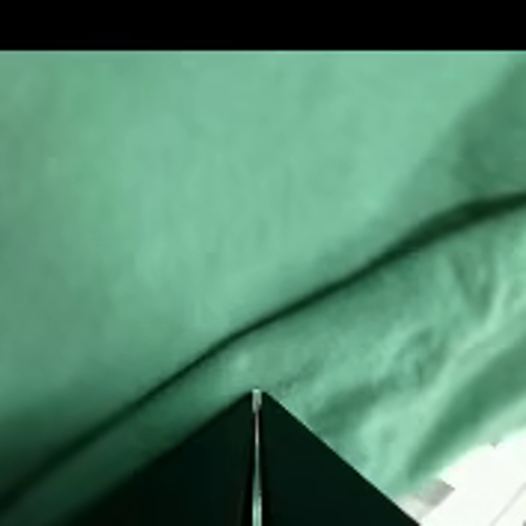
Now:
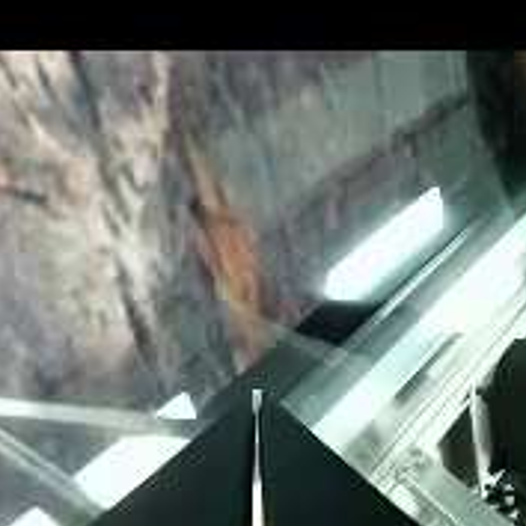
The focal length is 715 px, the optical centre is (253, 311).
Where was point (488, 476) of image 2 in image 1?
out of view
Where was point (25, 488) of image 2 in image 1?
out of view
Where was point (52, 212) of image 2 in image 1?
out of view
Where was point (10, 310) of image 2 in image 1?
out of view
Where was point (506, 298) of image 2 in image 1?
out of view
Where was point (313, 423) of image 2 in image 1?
out of view
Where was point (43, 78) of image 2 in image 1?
out of view
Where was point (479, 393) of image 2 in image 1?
out of view
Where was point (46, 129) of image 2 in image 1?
out of view
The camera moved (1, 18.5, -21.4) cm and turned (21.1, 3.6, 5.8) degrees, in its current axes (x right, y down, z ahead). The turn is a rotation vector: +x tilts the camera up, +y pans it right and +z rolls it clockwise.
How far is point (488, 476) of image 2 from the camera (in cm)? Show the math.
Match in image 1: out of view, so can't triangulate
Depth by eye ≈ 72.8 cm
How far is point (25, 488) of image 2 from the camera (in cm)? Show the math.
Match in image 1: out of view, so can't triangulate
Depth by eye ≈ 39.4 cm
